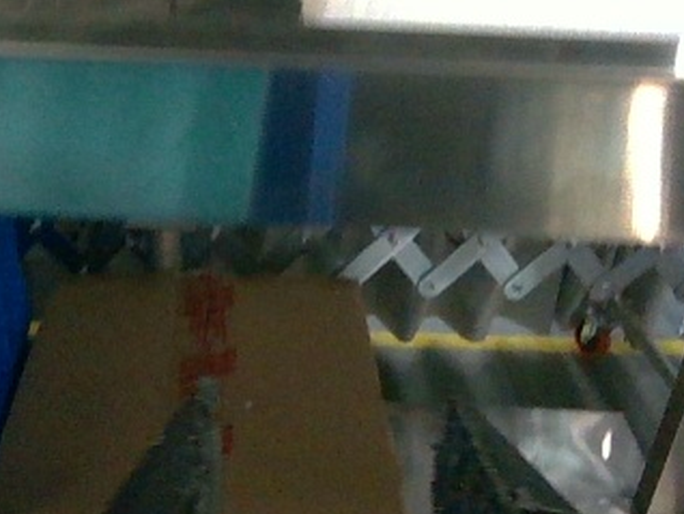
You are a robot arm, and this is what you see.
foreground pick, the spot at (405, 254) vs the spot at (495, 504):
spot at (495, 504)
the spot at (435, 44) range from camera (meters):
0.301
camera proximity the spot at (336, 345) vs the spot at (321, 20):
spot at (321, 20)
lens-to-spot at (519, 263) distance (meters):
1.141
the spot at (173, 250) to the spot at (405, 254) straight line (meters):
0.290
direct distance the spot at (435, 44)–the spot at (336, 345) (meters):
0.676
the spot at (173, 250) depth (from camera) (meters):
1.030
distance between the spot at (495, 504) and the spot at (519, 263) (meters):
1.080
